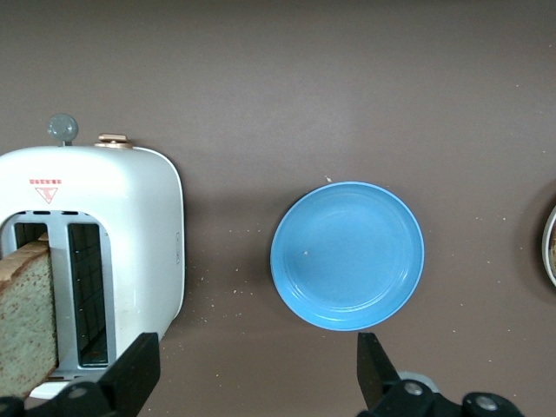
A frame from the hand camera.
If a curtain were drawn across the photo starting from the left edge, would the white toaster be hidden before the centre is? yes
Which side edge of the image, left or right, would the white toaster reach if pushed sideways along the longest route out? right
